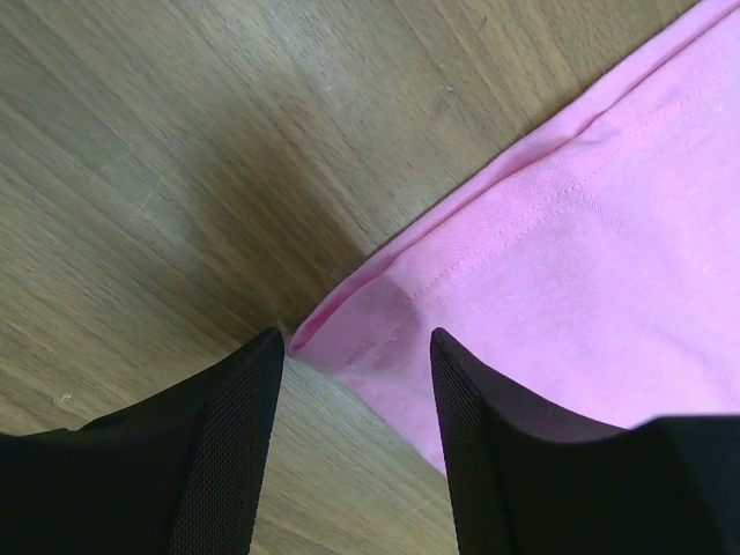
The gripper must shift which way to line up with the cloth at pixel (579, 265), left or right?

Right

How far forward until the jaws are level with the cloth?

About 3.1 centimetres

